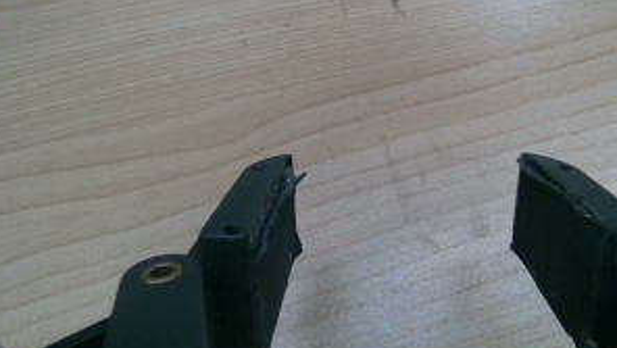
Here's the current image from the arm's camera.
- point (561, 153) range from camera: 14.1 centimeters.
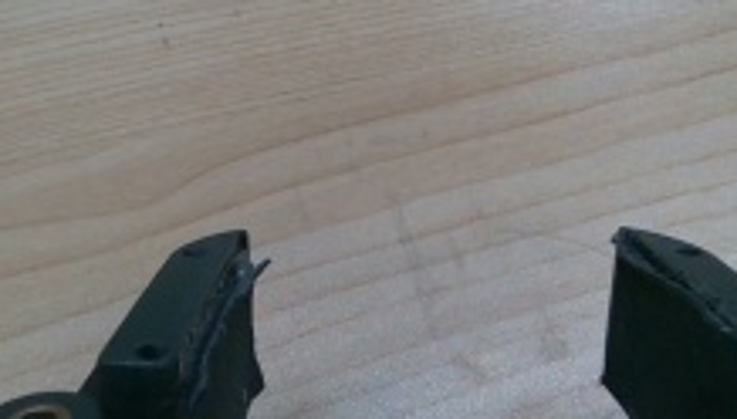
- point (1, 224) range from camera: 15.6 centimeters.
